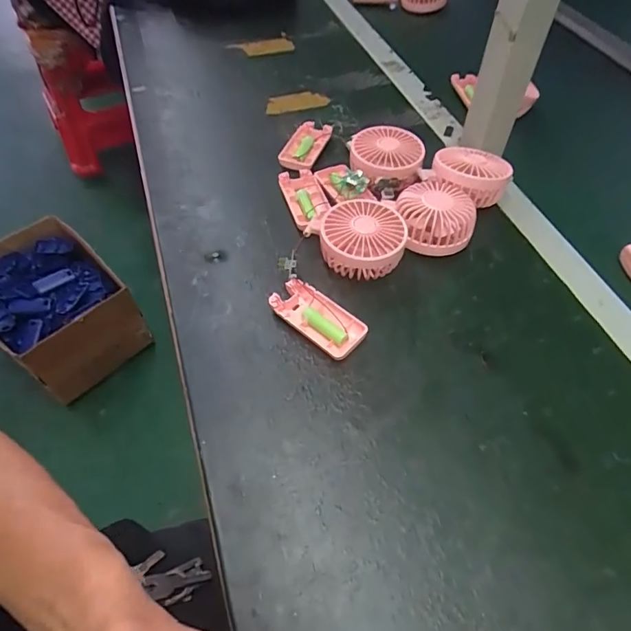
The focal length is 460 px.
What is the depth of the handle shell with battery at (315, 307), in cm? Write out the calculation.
Endpoints: (274, 292), (351, 351)
Physical span ≈ 9.4 cm
Apparent span = √((351 - 274)² + (351 - 292)²) = 97 px
Depth = focal length · physical span / apparent span = 460 · 9.4 / 97 = 44.6 cm
